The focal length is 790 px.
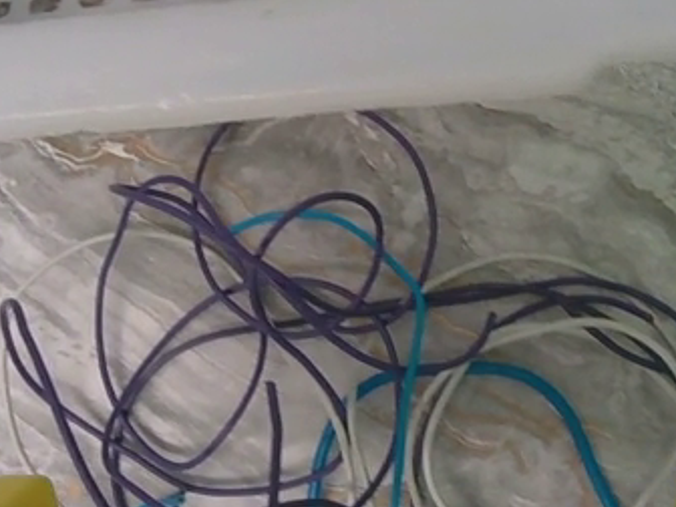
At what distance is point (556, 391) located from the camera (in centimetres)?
18.7

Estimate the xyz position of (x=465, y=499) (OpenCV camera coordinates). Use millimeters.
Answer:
(30, 58, 189)

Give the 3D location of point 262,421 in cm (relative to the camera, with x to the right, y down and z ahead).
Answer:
(-1.9, 4.2, 20.0)

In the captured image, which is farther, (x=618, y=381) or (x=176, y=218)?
(x=176, y=218)

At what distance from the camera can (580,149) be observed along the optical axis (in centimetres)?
19.7

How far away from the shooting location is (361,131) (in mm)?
208

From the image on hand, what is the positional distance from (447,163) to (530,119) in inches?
0.95

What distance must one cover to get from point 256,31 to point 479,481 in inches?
5.07

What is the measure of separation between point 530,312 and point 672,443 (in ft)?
0.14

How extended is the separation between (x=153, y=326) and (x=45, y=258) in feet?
0.12

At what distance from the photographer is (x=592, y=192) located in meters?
0.20

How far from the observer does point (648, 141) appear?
194 mm

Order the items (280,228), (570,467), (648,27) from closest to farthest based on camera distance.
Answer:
(648,27) < (570,467) < (280,228)

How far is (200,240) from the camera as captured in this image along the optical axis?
20.7 cm

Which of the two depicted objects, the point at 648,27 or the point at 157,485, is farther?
the point at 157,485

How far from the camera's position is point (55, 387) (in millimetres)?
211

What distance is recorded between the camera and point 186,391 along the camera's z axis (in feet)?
0.67

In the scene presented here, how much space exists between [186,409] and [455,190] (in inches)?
3.50

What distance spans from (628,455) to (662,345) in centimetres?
2.7

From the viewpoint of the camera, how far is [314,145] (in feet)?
0.69

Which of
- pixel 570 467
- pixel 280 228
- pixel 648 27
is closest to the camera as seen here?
pixel 648 27

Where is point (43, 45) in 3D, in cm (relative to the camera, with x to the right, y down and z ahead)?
(-4.0, -2.9, 10.7)

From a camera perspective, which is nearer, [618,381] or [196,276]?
[618,381]
